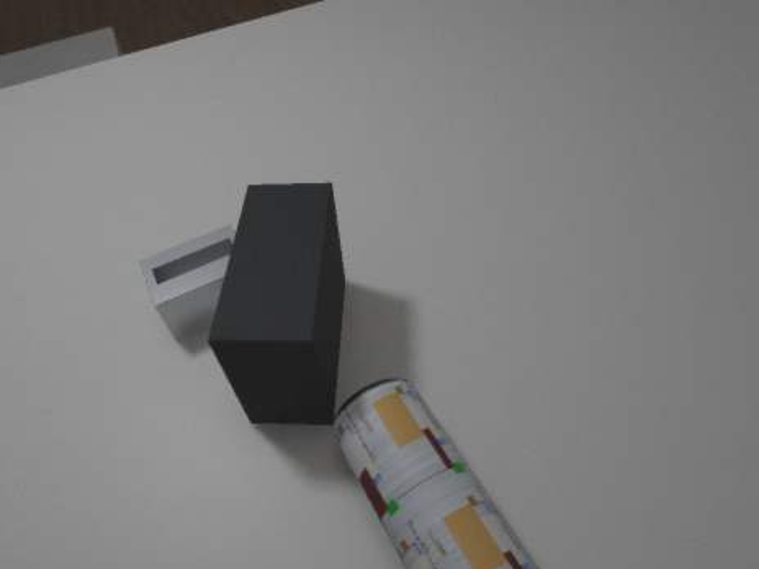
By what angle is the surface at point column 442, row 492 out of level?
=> 5 degrees
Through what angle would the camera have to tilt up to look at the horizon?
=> 51 degrees
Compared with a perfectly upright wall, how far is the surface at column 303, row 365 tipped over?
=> 0 degrees
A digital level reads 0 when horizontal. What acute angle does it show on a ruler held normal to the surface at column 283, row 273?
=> 90 degrees
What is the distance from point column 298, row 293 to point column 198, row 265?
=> 14 centimeters
